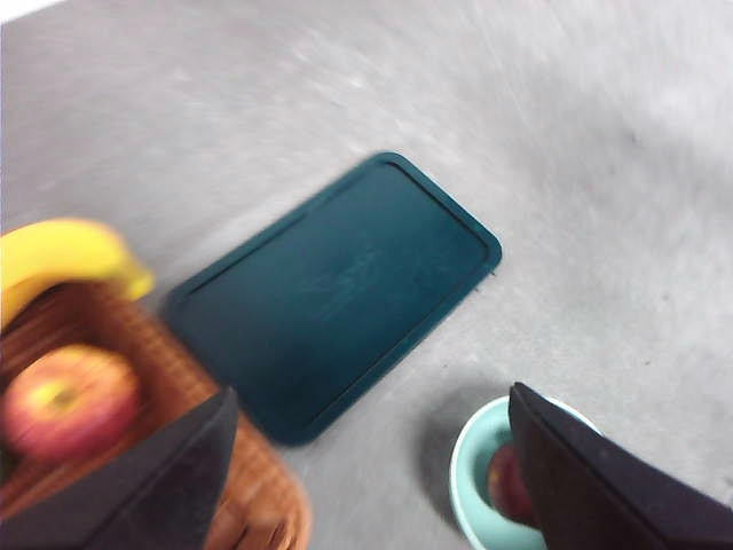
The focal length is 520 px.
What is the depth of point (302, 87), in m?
0.547
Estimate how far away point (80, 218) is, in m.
0.442
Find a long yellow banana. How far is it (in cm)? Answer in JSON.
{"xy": [44, 254], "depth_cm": 32.1}
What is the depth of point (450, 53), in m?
0.604
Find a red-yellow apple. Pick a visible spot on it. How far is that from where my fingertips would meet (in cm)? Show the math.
Where the fingertips would meet: at (379, 400), depth ≈ 12.3 cm
Red-yellow apple: at (70, 406), depth ≈ 30.4 cm
Ahead = object depth - fingertip depth = 30.4 - 12.3 = 18.1 cm
Right of the fingertips ≈ -17.8 cm
Down from the fingertips ≈ 4.6 cm
Total distance = sqrt(ahead^2 + right^2 + down^2) = sqrt(18.1^2 + (-17.8)^2 + 4.6^2) = 25.8 cm
